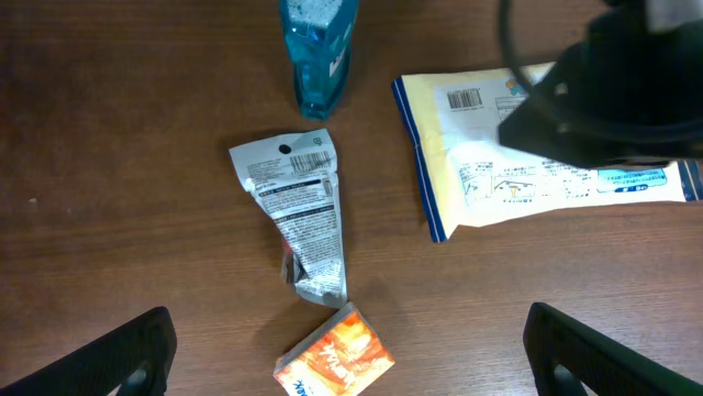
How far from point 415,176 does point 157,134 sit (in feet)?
0.69

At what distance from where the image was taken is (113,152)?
0.28 meters

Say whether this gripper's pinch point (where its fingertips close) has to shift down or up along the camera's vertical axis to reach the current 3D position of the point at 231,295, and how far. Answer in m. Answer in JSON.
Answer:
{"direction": "down", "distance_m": 0.042}

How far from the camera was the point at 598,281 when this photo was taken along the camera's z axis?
0.31 metres

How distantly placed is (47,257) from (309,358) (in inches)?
8.35

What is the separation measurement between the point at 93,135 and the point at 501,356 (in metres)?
0.37

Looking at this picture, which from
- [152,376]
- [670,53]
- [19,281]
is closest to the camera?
[152,376]

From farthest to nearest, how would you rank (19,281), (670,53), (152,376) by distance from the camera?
1. (19,281)
2. (670,53)
3. (152,376)

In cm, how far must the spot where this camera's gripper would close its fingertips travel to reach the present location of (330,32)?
13.6

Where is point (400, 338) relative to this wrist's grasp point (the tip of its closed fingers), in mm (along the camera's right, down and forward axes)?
(40, 79, 193)

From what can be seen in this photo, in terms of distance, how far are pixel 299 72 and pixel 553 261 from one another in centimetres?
25.8

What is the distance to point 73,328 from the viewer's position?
0.27 m

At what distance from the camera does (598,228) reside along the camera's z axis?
1.017 ft

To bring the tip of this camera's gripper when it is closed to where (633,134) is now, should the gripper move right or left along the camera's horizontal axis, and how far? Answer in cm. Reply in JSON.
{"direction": "right", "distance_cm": 12.4}

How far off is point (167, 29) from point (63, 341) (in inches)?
10.05

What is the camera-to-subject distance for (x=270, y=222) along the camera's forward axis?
0.934ft

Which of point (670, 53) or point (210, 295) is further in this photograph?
point (210, 295)

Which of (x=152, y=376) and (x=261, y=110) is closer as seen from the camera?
(x=152, y=376)

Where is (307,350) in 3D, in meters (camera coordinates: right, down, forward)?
(-0.032, 0.107, 0.251)

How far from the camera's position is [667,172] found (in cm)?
28.4

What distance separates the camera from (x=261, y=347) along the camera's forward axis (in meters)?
0.28

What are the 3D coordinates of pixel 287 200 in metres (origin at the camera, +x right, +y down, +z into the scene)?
(-0.047, 0.002, 0.257)

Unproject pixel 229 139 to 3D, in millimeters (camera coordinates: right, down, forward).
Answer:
(-99, -48, 287)

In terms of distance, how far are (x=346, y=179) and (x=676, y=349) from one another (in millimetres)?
323

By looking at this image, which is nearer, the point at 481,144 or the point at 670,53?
the point at 670,53

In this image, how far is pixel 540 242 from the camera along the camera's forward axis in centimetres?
30.4

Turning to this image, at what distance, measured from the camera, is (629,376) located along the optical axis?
0.200 ft
